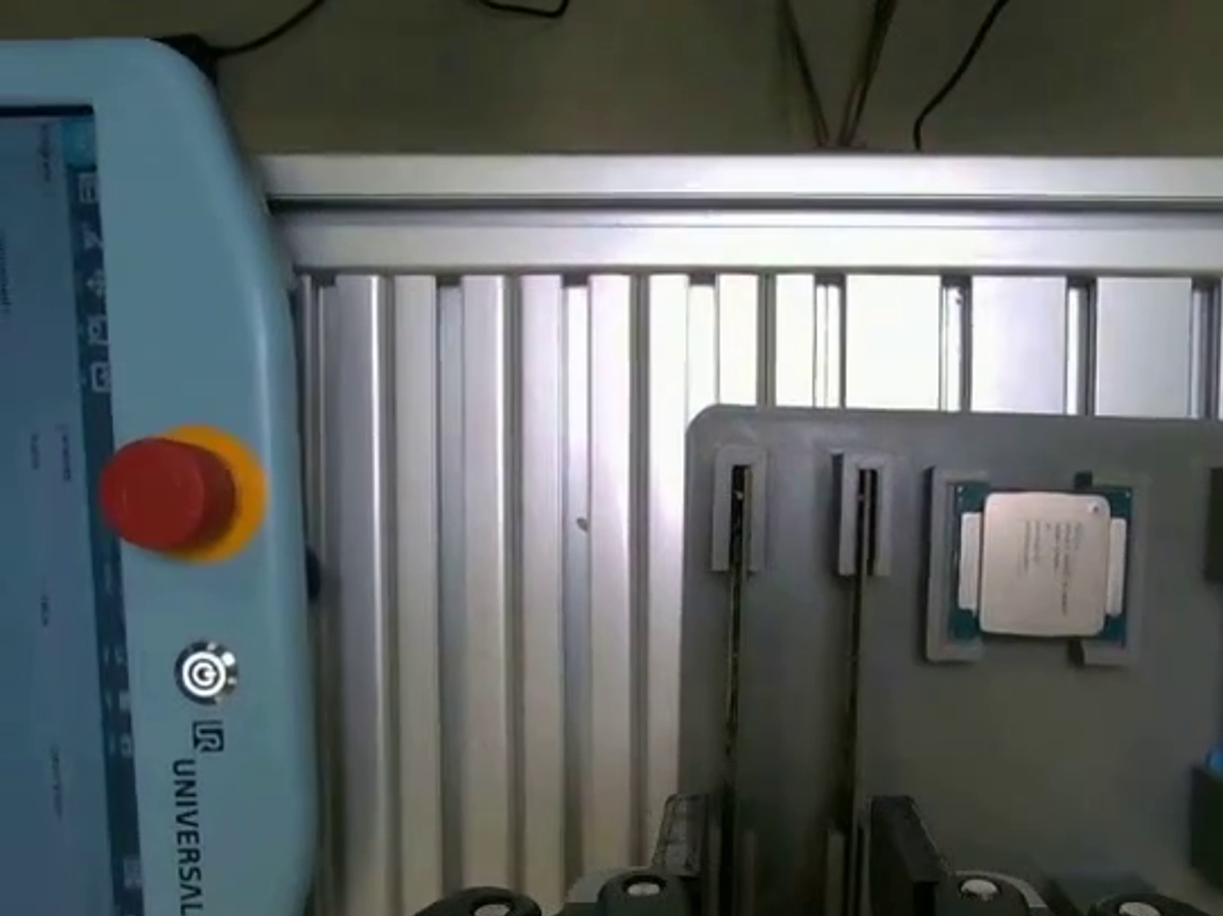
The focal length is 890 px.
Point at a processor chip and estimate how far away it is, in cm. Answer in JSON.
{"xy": [1045, 540], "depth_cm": 25.9}
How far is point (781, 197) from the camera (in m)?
0.277
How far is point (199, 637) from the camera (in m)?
0.243
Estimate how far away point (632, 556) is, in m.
0.283
